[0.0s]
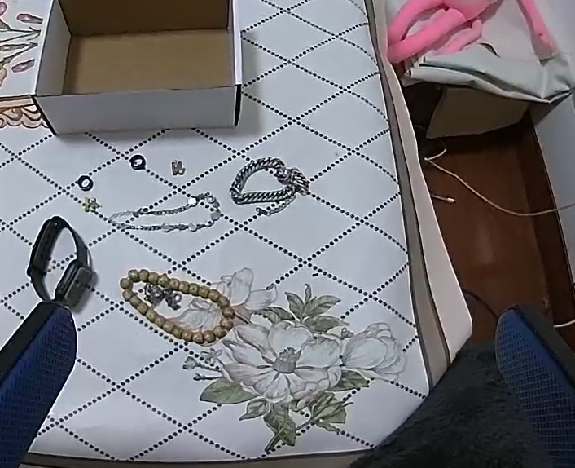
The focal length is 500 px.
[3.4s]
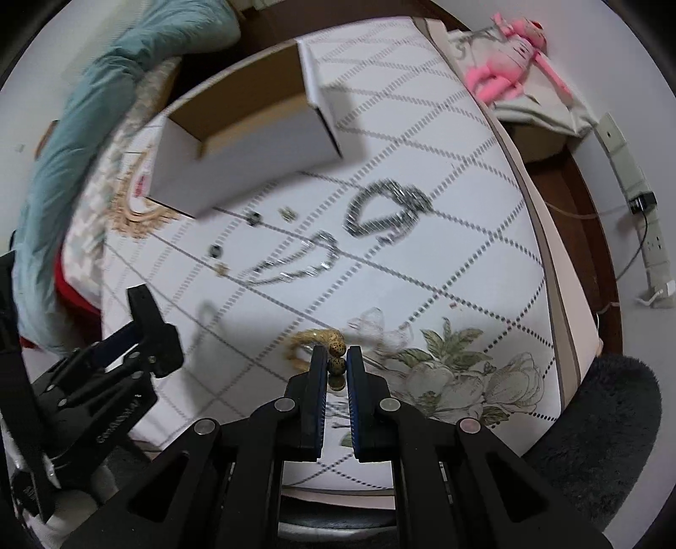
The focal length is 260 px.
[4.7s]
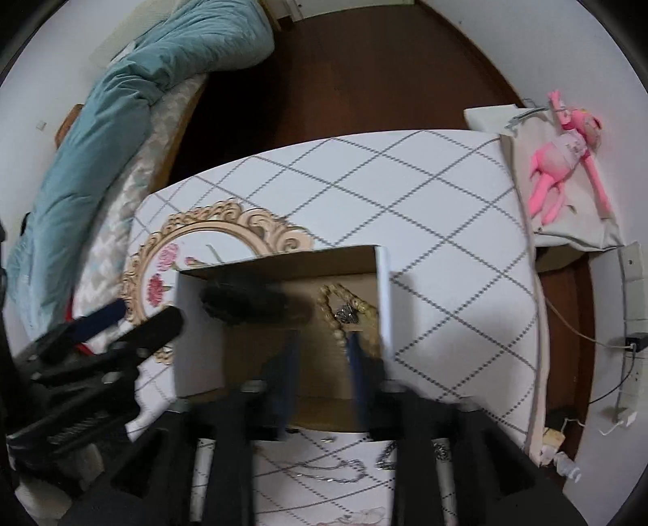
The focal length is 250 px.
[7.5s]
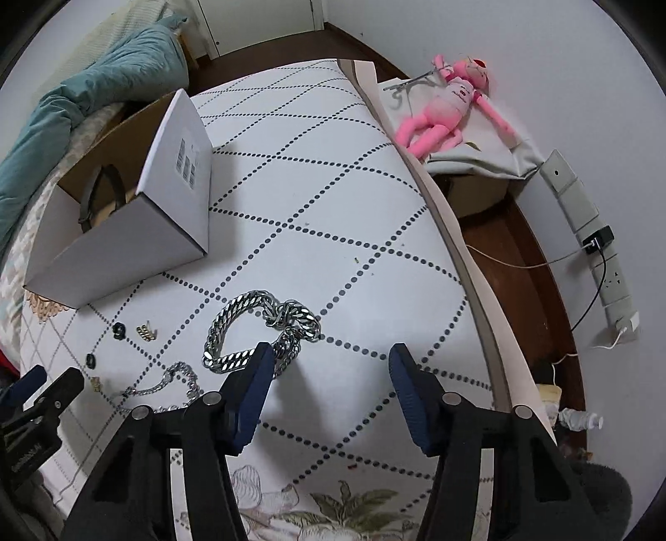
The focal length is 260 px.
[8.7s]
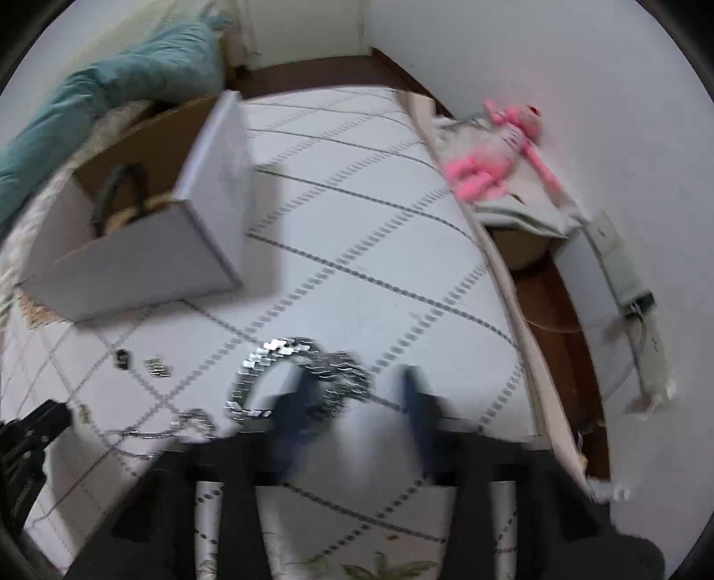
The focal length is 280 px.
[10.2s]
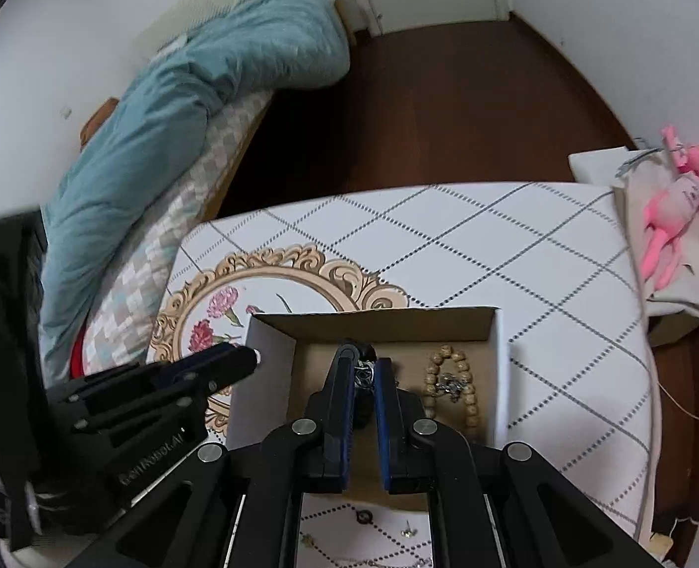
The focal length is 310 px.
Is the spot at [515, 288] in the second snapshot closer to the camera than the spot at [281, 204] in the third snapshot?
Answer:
Yes
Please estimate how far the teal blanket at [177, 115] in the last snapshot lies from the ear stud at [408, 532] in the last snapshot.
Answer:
65.2 centimeters
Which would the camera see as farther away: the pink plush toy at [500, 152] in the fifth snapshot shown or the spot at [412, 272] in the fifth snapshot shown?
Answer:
The pink plush toy at [500, 152] in the fifth snapshot shown
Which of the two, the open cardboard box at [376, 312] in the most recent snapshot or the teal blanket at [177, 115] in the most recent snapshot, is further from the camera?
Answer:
The teal blanket
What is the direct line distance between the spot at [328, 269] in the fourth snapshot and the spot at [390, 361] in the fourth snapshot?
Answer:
6.1 centimeters
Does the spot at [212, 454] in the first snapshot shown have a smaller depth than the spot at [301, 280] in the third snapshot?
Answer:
No
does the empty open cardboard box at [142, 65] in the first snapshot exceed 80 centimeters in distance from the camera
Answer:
No
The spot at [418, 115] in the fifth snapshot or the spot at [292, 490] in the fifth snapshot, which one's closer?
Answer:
The spot at [292, 490] in the fifth snapshot
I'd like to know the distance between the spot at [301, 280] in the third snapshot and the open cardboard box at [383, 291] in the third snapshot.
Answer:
10.5 centimeters
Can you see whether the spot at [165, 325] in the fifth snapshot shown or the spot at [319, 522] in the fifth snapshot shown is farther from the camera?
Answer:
The spot at [165, 325] in the fifth snapshot shown
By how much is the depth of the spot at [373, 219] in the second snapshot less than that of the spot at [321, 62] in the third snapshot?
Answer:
70.1 centimeters
